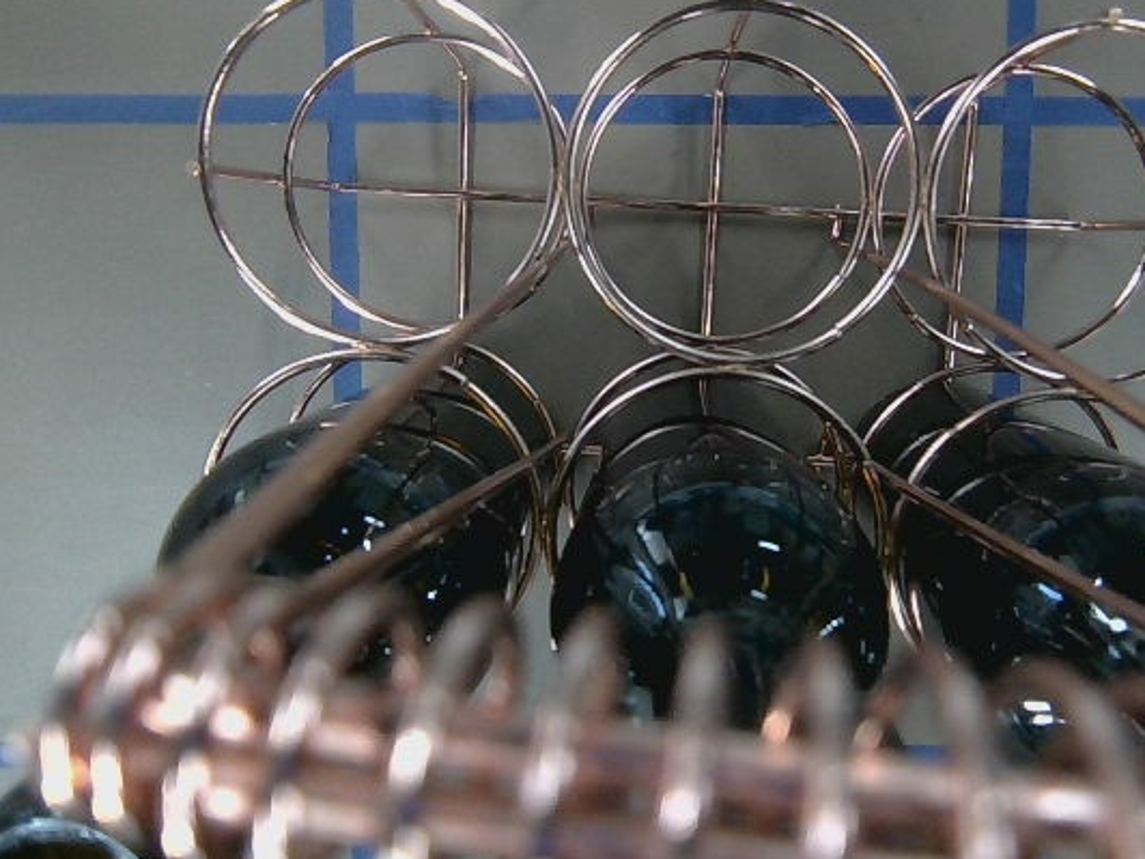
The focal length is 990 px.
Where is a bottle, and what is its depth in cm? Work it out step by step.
Location: (728, 530)
Edges: (556, 635), (859, 530)
Size in the image = √((859 − 556)² + (635 − 530)²) = 321 px
Physical size ≈ 6.7 cm
Depth = focal length × physical size ÷ size in the image = 990 × 6.7 ÷ 321 = 20.7 cm
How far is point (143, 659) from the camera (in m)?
0.122
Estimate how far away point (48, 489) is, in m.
0.362
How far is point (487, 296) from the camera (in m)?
0.353
